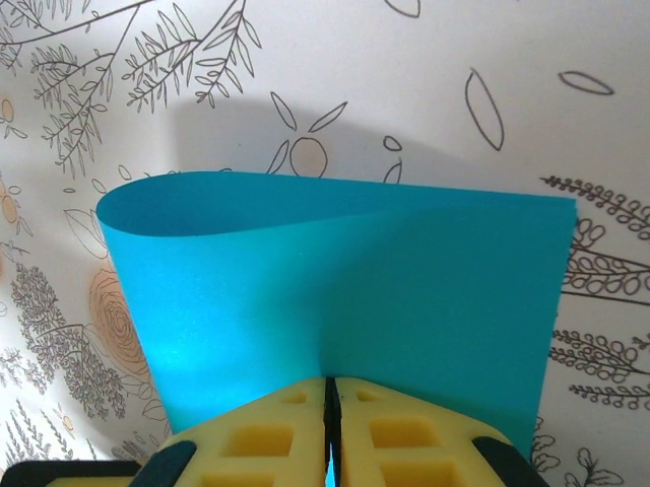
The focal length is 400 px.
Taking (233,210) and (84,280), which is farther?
(84,280)

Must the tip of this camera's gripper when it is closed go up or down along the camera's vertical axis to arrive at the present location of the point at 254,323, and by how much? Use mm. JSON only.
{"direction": "up", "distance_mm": 17}

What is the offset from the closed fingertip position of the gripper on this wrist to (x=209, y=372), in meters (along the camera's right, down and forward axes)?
(-0.032, -0.001, 0.011)

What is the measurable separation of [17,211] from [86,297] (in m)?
0.051

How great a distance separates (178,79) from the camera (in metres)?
0.096

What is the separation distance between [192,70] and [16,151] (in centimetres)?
10.1

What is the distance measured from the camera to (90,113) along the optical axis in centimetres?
11.8

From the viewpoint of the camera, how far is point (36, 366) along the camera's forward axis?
0.190 meters

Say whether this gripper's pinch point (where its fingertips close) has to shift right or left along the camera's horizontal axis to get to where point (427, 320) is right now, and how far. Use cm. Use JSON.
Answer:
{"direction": "right", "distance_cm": 1.7}

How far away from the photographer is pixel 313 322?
0.085 m

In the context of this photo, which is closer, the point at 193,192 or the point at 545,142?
the point at 545,142

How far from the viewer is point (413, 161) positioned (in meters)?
0.071

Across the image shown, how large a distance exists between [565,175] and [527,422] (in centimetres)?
4.4

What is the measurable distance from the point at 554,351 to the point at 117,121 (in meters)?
0.120

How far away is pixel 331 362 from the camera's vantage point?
8.7cm

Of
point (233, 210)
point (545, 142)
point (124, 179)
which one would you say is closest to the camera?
point (545, 142)

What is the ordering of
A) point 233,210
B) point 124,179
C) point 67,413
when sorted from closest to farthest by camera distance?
point 233,210, point 124,179, point 67,413

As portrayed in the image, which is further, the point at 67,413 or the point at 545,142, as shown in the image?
the point at 67,413

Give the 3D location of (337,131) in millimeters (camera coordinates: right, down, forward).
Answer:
(2, -22, 77)

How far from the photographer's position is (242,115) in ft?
0.289

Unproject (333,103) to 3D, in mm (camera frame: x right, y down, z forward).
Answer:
(1, -27, 76)

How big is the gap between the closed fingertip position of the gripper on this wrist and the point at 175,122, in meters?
0.078

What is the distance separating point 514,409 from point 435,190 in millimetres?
42

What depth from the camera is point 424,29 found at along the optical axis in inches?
2.54

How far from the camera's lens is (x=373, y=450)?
6.0cm

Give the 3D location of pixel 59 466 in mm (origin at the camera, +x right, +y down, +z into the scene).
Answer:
(-86, 71, 125)

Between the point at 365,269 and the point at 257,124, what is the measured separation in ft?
0.130
